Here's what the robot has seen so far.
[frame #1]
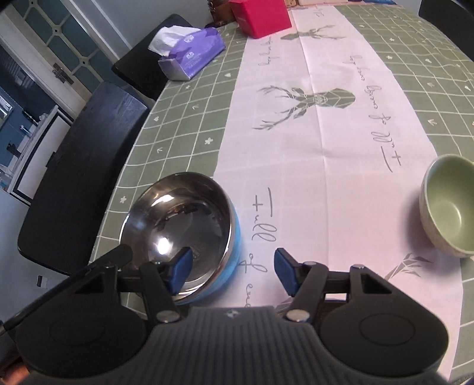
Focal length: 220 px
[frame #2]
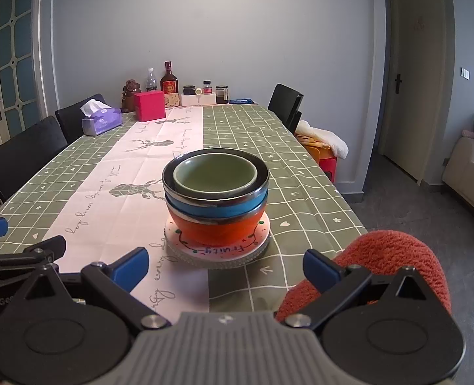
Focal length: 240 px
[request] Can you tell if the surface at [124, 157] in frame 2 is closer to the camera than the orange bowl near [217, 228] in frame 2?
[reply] No
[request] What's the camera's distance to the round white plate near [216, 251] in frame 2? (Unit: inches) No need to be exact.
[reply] 12 in
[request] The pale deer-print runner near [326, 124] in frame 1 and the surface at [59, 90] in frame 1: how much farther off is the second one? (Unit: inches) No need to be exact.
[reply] 36 in
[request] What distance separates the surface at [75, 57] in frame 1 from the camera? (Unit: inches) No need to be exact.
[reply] 40 in
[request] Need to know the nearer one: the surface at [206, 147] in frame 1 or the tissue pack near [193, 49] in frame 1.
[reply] The surface at [206, 147] in frame 1
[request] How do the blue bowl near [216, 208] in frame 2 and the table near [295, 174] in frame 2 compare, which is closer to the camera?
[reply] The blue bowl
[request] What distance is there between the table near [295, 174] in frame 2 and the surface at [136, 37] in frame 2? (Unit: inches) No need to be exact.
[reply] 48 in
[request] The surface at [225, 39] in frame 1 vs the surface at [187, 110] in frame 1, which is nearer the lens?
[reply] The surface at [187, 110] in frame 1
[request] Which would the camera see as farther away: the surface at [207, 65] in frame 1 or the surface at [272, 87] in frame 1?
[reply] The surface at [207, 65] in frame 1
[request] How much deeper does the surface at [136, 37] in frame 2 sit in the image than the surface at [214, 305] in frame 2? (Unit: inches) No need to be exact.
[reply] 33 in
